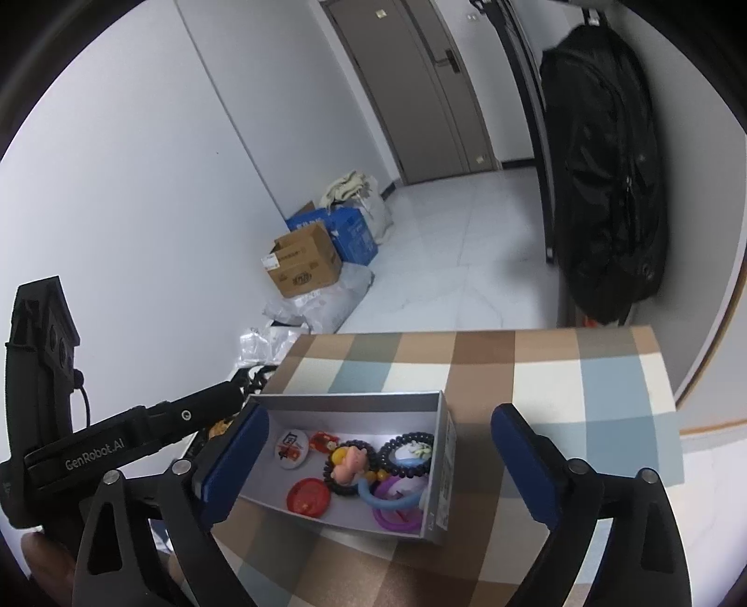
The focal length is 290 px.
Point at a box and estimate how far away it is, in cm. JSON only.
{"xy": [304, 262], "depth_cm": 107.8}
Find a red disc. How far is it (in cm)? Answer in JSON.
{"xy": [307, 498], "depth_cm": 20.7}
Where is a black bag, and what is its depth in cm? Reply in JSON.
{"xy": [608, 173], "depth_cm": 22.3}
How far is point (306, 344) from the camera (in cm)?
38.3
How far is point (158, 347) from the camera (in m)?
0.763
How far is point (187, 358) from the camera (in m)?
0.865
